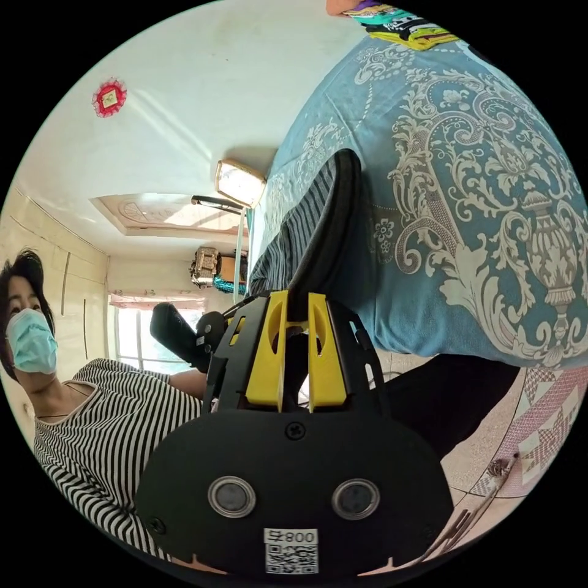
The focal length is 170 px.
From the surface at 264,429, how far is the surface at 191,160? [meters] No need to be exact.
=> They're about 1.20 m apart.
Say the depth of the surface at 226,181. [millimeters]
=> 847 mm from the camera.
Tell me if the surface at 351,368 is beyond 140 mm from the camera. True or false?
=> False.
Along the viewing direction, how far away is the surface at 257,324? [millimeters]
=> Approximately 89 mm.
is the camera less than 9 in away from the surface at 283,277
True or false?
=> False.
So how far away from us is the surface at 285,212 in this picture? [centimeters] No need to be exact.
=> The depth is 55 cm.
